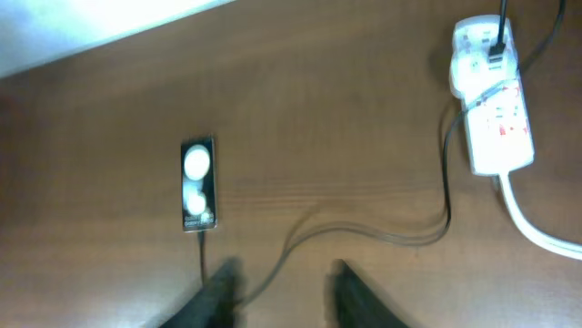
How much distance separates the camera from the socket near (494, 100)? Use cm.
~37.8 centimetres.
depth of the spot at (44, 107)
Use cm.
~74.7 centimetres.
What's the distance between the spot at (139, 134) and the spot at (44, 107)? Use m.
~0.351 metres.
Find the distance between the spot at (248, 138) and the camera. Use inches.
~20.5 inches.
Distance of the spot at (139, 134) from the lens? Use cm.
~61.3 centimetres.
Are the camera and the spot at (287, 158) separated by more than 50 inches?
No.
